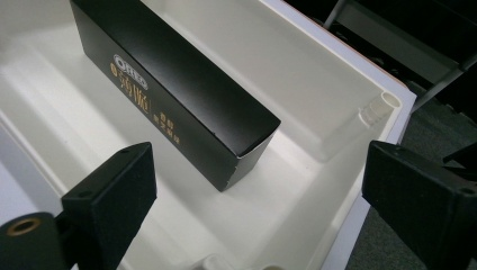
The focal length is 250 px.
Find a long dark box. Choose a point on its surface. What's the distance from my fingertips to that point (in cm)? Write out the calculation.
Where the fingertips would meet: pixel (257, 149), depth ~ 11.2 cm
Long dark box: pixel (210, 118), depth ~ 15.7 cm
Ahead = object depth - fingertip depth = 15.7 - 11.2 = 4.5 cm
Right of the fingertips ~ -2.6 cm
Down from the fingertips ~ -1.7 cm
Straight-line distance = sqrt(ahead**2 + right**2 + down**2) = sqrt(4.5**2 + (-2.6)**2 + (-1.7)**2) = 5.5 cm
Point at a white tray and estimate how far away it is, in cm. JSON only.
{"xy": [267, 224], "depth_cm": 18.6}
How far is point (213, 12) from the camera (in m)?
0.262
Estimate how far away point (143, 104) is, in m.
0.197
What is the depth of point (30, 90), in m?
0.191
